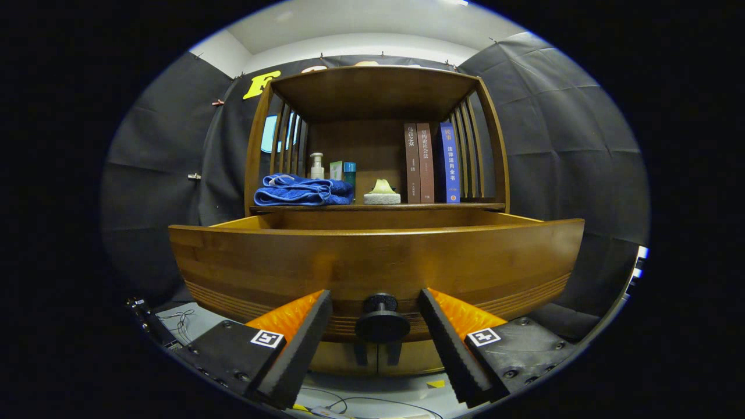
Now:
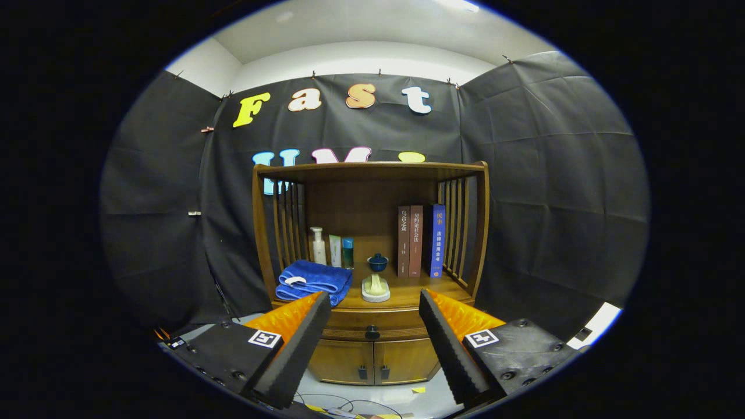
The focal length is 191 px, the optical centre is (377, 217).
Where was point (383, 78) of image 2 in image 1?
[385, 58]
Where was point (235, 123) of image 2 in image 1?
[245, 96]
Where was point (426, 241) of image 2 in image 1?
[438, 160]
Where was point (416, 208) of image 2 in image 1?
[422, 125]
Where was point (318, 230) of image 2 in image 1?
[317, 155]
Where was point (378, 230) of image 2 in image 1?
[383, 163]
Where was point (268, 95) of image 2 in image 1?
[278, 72]
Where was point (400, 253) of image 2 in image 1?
[409, 172]
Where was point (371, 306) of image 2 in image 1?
[375, 205]
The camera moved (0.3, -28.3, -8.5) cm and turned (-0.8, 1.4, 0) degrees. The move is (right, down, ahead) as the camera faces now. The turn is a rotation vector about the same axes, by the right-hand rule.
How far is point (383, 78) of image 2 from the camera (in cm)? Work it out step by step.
Same point in image 1: (385, 58)
Lens distortion: too large to triangulate
Estimated depth: about 101.6 cm
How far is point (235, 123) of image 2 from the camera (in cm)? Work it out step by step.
Same point in image 1: (245, 96)
Lens distortion: too large to triangulate
Estimated depth: about 91.0 cm
